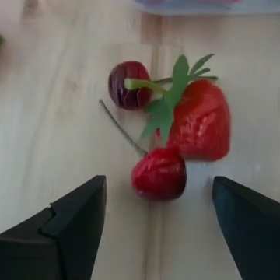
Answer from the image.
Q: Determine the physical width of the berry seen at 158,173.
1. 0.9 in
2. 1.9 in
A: 1
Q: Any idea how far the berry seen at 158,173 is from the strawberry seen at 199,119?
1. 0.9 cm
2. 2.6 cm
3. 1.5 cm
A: 2
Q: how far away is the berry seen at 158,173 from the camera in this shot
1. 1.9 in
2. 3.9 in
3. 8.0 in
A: 2
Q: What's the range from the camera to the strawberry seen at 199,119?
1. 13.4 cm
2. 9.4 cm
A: 2
